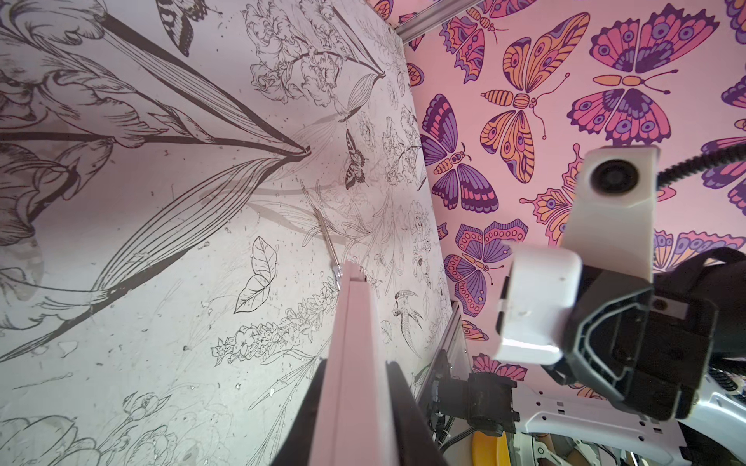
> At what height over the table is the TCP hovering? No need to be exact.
155 mm
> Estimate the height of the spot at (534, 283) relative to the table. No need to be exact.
212 mm
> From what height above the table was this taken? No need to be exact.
214 mm
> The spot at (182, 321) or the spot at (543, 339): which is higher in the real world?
the spot at (543, 339)
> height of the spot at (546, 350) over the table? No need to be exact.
213 mm
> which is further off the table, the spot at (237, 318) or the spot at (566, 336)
the spot at (566, 336)
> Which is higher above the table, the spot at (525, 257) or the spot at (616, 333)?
the spot at (616, 333)
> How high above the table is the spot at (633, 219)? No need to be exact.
268 mm
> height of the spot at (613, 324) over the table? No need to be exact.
246 mm
